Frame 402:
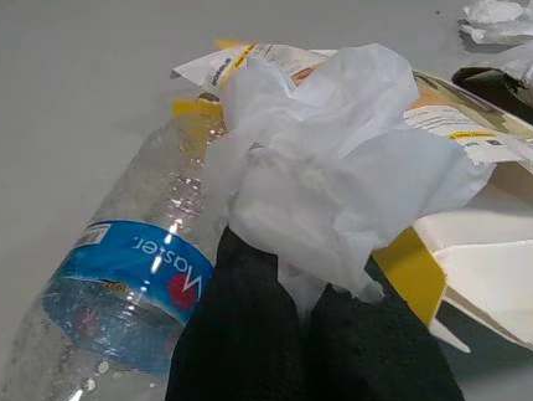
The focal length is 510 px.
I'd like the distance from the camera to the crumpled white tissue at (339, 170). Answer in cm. The crumpled white tissue at (339, 170) sits 7.6 centimeters from the camera.
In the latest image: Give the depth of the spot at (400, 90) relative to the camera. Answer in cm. Looking through the camera, the spot at (400, 90) is about 9.7 centimeters away.
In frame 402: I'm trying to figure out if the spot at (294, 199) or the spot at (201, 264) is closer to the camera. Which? Weighing the spot at (294, 199) against the spot at (201, 264) for camera distance, the nearer is the spot at (294, 199).
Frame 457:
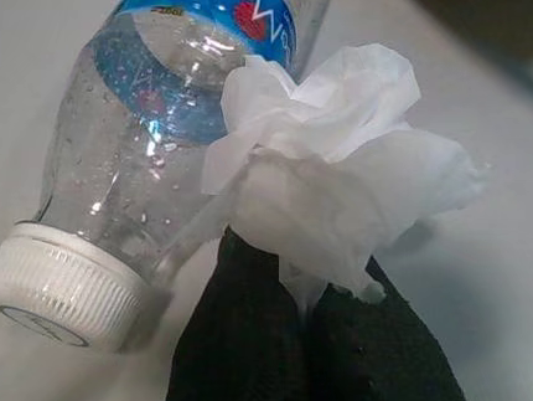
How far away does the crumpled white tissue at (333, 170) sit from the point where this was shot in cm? Seen from the camera, the crumpled white tissue at (333, 170) lies at a depth of 7.5 centimeters.
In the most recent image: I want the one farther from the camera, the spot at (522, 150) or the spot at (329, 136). Of the spot at (522, 150) and the spot at (329, 136), the one with the larger depth is the spot at (522, 150).
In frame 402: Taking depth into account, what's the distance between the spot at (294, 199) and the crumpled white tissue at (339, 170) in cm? The vector from the spot at (294, 199) to the crumpled white tissue at (339, 170) has a length of 0.8 centimeters.
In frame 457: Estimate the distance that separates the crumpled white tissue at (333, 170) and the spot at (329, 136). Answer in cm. The segment joining the crumpled white tissue at (333, 170) and the spot at (329, 136) has a length of 0.9 centimeters.
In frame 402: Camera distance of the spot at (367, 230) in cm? The camera sees the spot at (367, 230) at a depth of 7.4 centimeters.
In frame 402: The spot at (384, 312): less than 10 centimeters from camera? Yep.
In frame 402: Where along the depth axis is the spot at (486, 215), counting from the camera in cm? In camera coordinates, the spot at (486, 215) has a depth of 15.2 centimeters.
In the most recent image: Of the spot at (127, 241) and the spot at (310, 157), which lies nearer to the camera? Of the spot at (127, 241) and the spot at (310, 157), the shallower in depth is the spot at (310, 157).
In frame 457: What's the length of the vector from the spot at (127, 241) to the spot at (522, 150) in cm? The straight-line distance between the spot at (127, 241) and the spot at (522, 150) is 9.7 centimeters.
